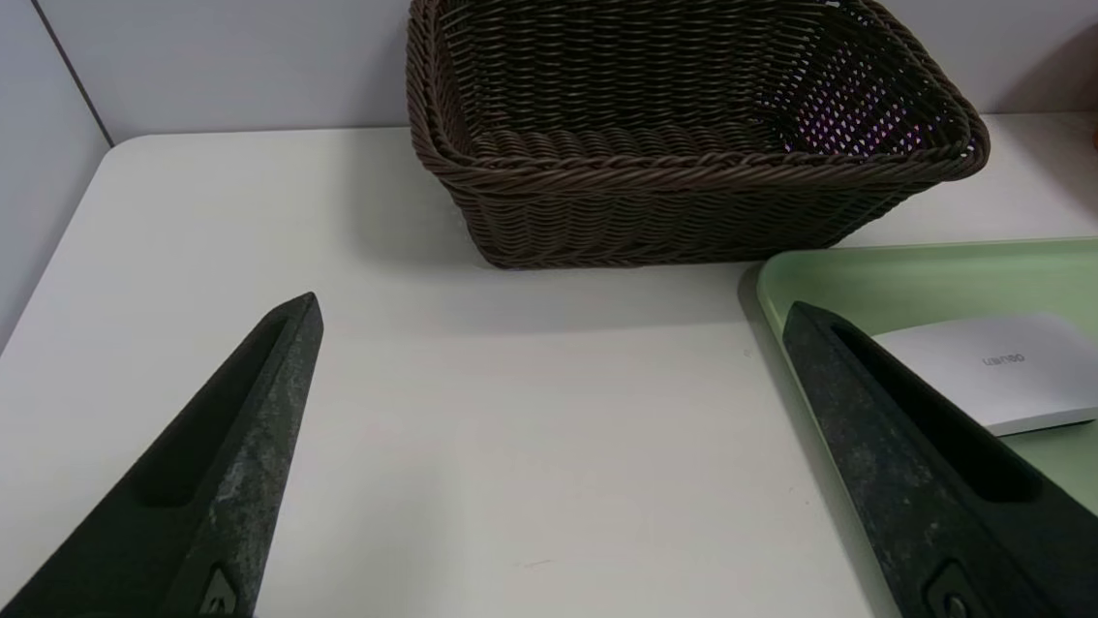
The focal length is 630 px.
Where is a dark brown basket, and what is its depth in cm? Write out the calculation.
Location: (687, 187)
Opposite edges: (410, 126), (986, 126)
Size in the image = 986 − 410 = 576 px
Physical size ≈ 29.4 cm
Distance = focal length × physical size / size in the image = 630 × 29.4 / 576 = 32.2 cm
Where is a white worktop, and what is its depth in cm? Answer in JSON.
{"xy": [503, 450], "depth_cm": 30.7}
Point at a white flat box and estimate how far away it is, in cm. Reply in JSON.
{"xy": [1006, 367], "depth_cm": 30.2}
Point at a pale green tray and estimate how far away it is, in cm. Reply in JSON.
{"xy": [930, 274], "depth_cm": 38.7}
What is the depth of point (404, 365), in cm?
33.9
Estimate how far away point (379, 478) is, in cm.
29.6
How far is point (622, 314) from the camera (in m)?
0.365
